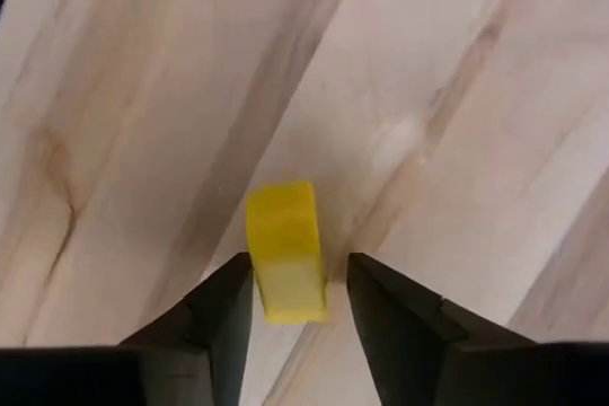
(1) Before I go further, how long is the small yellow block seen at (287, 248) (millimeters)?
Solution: That's around 39 mm.
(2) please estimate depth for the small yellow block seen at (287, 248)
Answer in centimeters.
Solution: About 9.2 cm.
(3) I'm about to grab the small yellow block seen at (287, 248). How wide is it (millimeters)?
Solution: About 18 mm across.
